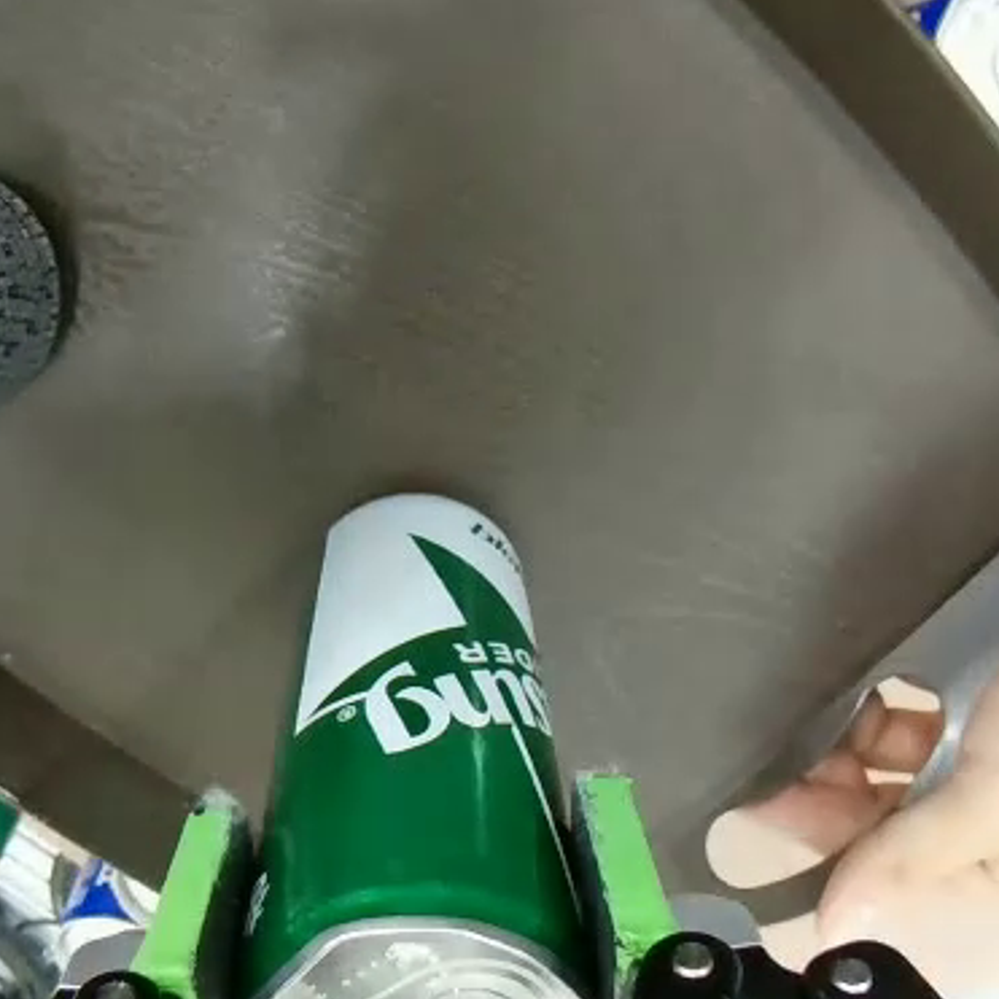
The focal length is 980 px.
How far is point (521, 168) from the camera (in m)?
0.202
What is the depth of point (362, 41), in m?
0.180
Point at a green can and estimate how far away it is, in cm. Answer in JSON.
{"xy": [416, 959], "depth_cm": 11.0}
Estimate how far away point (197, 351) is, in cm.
21.7
